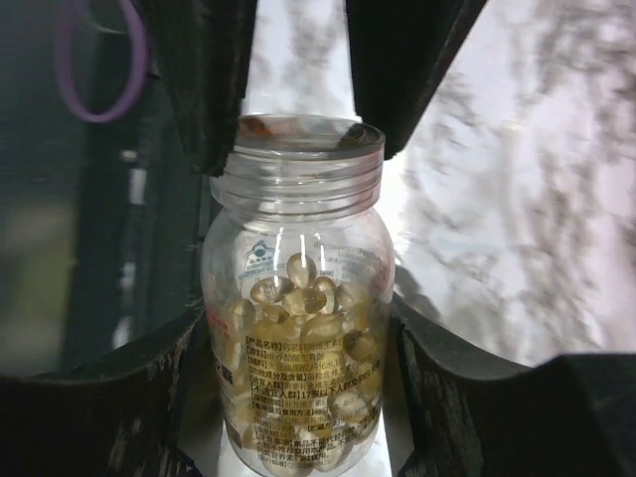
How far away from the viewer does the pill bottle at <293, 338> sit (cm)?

Depth: 8.5 cm.

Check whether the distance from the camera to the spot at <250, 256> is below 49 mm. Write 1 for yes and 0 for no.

0

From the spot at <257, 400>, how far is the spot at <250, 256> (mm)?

Around 35 mm.

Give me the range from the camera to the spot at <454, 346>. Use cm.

The camera is 8.5 cm from the spot at <454, 346>.

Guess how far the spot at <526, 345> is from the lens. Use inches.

That's 13.7 in.

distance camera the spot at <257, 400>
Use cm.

The camera is 9.3 cm from the spot at <257, 400>.

